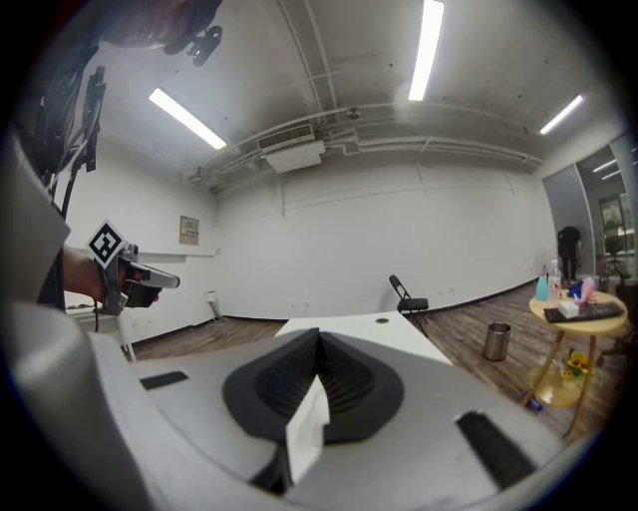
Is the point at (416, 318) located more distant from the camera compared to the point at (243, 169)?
no

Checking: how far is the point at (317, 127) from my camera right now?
2.08 m

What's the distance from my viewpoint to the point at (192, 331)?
2.23 m

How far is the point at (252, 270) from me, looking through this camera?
2.97 m

